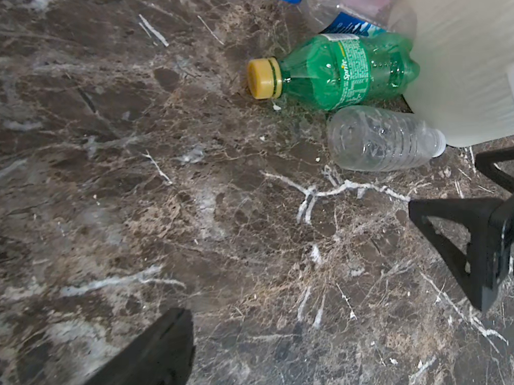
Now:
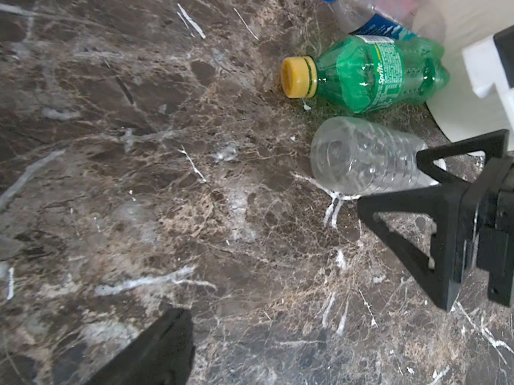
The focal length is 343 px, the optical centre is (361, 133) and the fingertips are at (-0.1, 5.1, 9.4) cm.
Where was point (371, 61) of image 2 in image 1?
[335, 58]
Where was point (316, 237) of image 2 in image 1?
[289, 233]
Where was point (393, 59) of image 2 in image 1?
[357, 55]
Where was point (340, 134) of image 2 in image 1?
[312, 132]
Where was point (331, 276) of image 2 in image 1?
[306, 271]
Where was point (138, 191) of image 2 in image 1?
[102, 195]
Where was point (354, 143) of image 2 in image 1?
[328, 139]
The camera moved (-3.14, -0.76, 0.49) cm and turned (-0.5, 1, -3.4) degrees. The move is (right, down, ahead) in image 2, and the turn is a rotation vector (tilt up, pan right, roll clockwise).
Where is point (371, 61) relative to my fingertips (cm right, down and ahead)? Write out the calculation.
Match in image 1: (335, 58)
Lens distortion: small
With the camera's turn undone = (335, 58) rotated by (0.5, -1, 3.4) degrees = (334, 53)
Parallax in x = 334 - 371 = -37 px
Pixels from centre = 334 - 361 = -27 px
Depth = (focal length * move right - pixels from centre * move ahead) / parallax = (343 * (-3.14) - (-27) * 0.49) / (-37) = (-1077.02 - (-13.23)) / (-37) = -1063.79 / (-37) = 28.8 cm
Right of the camera ≈ 0.8 cm
Down from the camera ≈ -5.7 cm
Offset = (right, down, depth) - fingertips = (0.8, -5.7, 28.8) - (-0.1, 5.1, 9.4) = (0.9, -10.8, 19.4) cm
Between the fingers? no
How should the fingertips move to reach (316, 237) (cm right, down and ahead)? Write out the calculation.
Match in image 1: (289, 233)
Lens distortion: small
With the camera's turn undone = (289, 233) rotated by (0.5, -1, 3.4) degrees = (277, 226)
Parallax in x = 277 - 316 = -39 px
Pixels from centre = 277 - 361 = -84 px
Depth = (focal length * move right - pixels from centre * move ahead) / parallax = (343 * (-3.14) - (-84) * 0.49) / (-39) = (-1077.02 - (-41.16)) / (-39) = -1035.86 / (-39) = 26.6 cm
Right of the camera ≈ -3.5 cm
Down from the camera ≈ 7.5 cm
Offset = (right, down, depth) - fingertips = (-3.5, 7.5, 26.6) - (-0.1, 5.1, 9.4) = (-3.4, 2.4, 17.2) cm
Between the fingers? no
